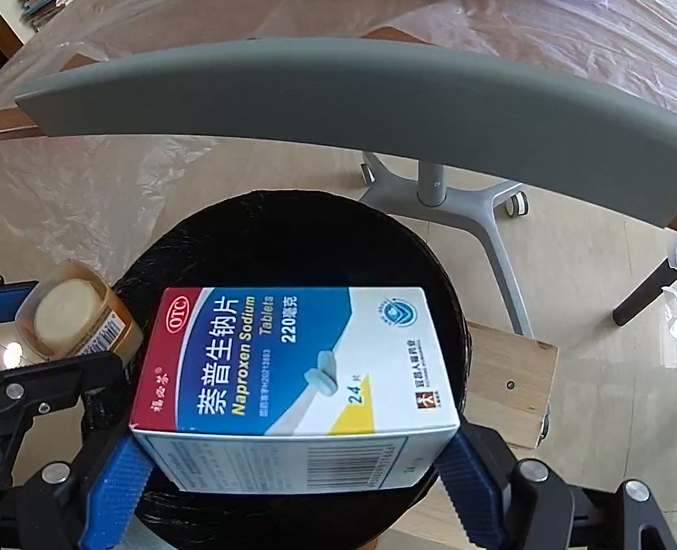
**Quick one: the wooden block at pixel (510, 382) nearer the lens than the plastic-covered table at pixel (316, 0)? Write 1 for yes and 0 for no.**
0

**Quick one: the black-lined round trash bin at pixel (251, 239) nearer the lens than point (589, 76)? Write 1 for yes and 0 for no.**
0

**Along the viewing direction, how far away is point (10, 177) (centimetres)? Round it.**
The depth is 29 centimetres.

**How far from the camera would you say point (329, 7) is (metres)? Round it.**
Roughly 0.14 metres.

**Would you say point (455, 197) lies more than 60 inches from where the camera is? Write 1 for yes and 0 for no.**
0

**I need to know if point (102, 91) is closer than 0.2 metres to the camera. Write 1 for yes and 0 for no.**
1

